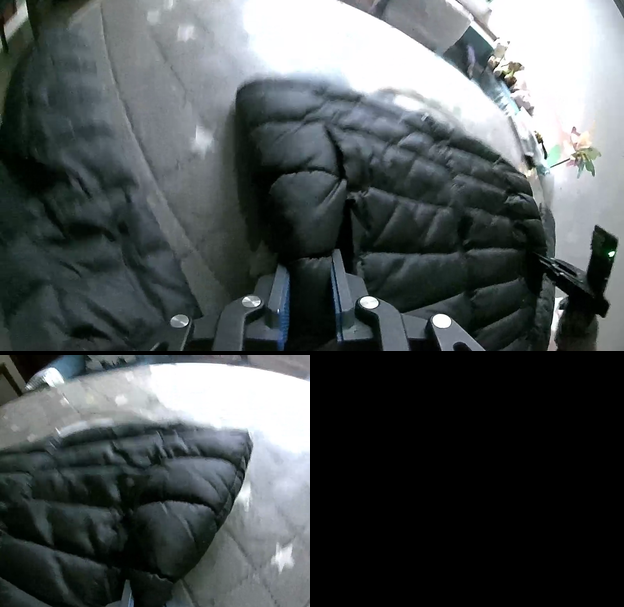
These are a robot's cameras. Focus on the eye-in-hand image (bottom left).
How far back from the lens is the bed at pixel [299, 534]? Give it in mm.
Approx. 164mm.
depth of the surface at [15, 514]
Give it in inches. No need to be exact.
Approx. 8in.
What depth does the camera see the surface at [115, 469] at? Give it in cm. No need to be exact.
Approx. 23cm.
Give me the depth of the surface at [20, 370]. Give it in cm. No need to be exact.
Approx. 186cm.
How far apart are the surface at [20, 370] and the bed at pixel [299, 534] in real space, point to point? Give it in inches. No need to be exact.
Approx. 110in.
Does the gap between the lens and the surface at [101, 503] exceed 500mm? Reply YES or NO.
NO.
